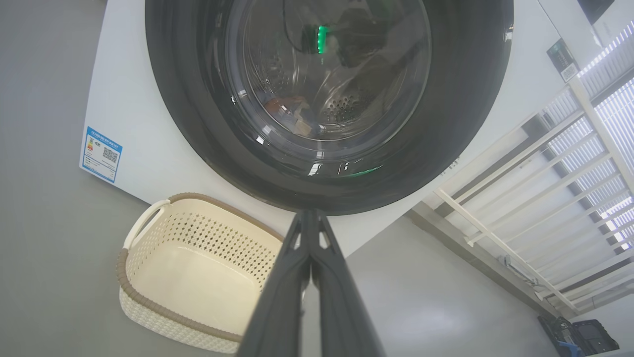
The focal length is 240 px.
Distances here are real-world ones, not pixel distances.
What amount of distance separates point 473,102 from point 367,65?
16.0 centimetres

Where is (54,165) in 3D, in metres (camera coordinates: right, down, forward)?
(-0.541, -0.055, 0.466)

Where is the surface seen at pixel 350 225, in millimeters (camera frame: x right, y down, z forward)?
(69, 73, 525)

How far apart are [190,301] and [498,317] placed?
1695mm

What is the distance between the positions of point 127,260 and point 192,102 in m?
0.243

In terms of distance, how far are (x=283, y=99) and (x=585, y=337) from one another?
306.5 cm

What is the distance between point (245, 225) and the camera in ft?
1.721

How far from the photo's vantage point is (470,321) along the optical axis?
115.5cm

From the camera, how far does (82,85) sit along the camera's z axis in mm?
634

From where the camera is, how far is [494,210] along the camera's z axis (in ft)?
5.341

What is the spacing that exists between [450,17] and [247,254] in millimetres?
559

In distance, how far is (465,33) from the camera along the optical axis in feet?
0.972

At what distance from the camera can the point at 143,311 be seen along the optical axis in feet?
1.024

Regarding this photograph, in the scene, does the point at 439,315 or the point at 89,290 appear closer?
the point at 89,290

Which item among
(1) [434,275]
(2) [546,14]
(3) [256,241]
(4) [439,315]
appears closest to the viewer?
(2) [546,14]

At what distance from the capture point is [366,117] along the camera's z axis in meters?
0.406

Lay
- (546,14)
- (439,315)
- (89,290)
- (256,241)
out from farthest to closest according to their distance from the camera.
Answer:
(439,315)
(256,241)
(89,290)
(546,14)

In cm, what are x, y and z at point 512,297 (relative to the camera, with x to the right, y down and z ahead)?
(150.5, 82.2, 182.8)

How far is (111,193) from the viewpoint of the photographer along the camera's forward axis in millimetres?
505

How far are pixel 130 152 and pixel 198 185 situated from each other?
135mm

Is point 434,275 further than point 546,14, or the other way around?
point 434,275

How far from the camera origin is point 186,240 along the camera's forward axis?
1.734 ft

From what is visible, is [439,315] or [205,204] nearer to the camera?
[205,204]
